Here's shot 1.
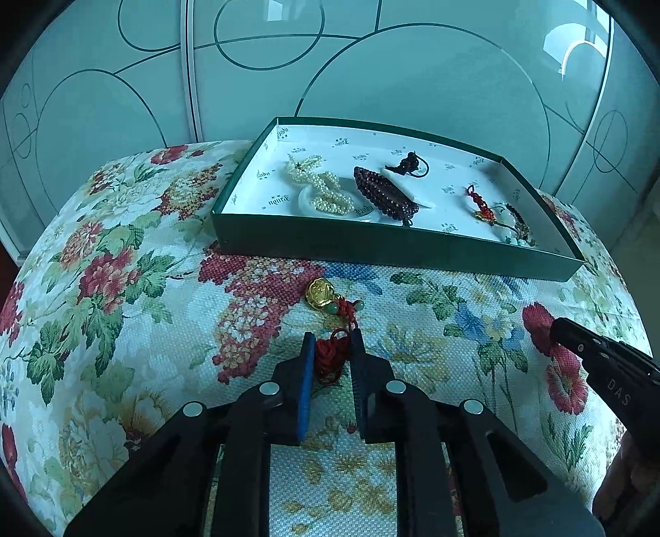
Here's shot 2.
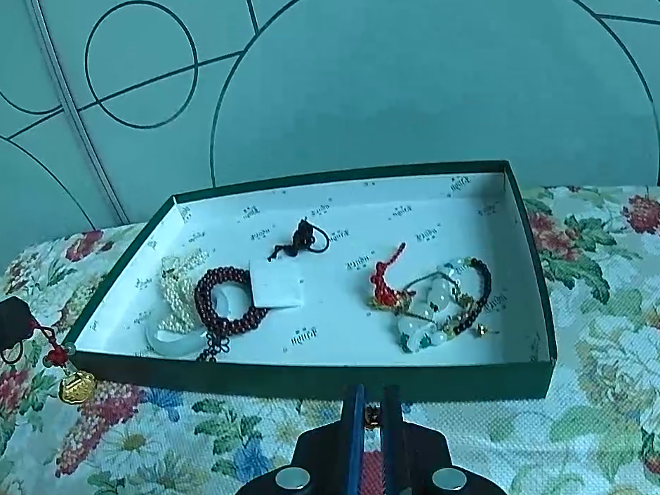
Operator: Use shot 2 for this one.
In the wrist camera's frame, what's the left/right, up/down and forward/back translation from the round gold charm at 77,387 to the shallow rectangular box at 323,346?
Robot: right by 0.201 m, then up by 0.041 m, then back by 0.002 m
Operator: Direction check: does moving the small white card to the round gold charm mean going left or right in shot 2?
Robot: left
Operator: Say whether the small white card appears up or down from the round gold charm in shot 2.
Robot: up
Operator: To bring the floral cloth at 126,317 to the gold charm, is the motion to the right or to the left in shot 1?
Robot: right
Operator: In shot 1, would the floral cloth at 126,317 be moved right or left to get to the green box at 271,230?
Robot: right
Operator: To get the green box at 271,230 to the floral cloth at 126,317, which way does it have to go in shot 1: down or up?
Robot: down
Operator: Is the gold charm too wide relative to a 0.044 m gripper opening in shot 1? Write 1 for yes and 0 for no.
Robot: 0
